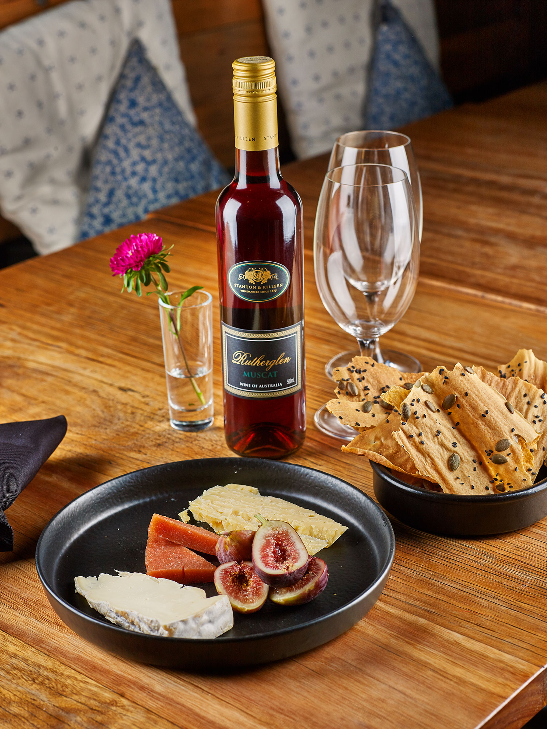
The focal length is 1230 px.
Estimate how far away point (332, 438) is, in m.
0.964
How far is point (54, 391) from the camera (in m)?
1.059
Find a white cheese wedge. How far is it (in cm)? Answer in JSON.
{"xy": [251, 503], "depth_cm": 84.9}
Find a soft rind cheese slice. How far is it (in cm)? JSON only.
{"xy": [156, 605], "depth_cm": 74.3}
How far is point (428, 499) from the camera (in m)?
0.811
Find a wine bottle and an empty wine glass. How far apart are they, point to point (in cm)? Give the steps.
Wine bottle: pixel (259, 277), depth ≈ 86.5 cm
Empty wine glass: pixel (364, 258), depth ≈ 96.1 cm
Offset in the image plane ≈ 8.3 cm
Depth offset = 96.1 - 86.5 = 9.6 cm
Total distance = sqrt(offset in the image plane^2 + depth offset^2) = sqrt(8.3^2 + 9.6^2) = 12.7 cm
